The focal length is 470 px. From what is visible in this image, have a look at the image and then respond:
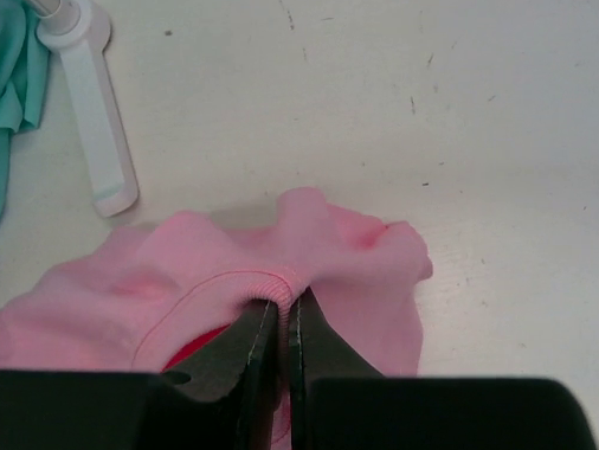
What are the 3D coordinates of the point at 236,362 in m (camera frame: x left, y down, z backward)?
(0.011, 0.025, -0.083)

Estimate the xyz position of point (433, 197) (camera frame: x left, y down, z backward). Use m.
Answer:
(-0.106, -0.022, -0.364)

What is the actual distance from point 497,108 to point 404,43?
0.10 m

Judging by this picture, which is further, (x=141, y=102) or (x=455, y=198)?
(x=141, y=102)

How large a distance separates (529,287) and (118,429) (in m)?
0.36

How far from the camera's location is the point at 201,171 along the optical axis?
39.1cm

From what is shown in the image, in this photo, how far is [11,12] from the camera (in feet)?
1.24

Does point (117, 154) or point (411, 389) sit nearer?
point (411, 389)

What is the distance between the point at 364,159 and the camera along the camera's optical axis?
1.239 feet

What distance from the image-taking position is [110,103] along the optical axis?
1.316 ft

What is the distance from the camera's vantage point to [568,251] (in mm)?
342

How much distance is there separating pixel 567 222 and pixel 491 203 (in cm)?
5.8

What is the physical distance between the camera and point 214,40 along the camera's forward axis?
0.42 metres

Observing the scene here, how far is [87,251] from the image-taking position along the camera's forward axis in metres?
0.39

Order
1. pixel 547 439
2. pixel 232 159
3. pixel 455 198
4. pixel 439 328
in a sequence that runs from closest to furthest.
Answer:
pixel 547 439 < pixel 439 328 < pixel 455 198 < pixel 232 159

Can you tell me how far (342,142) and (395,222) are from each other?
80 mm

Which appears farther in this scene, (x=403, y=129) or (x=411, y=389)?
(x=403, y=129)

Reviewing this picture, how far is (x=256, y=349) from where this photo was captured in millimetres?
90

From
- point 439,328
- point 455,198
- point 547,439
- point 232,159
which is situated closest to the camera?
point 547,439

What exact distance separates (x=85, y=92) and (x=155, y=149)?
0.247 feet

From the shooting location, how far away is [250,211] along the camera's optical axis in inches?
14.82

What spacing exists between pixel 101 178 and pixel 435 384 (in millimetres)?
386

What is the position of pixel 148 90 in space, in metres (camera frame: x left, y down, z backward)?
(0.133, -0.119, -0.415)
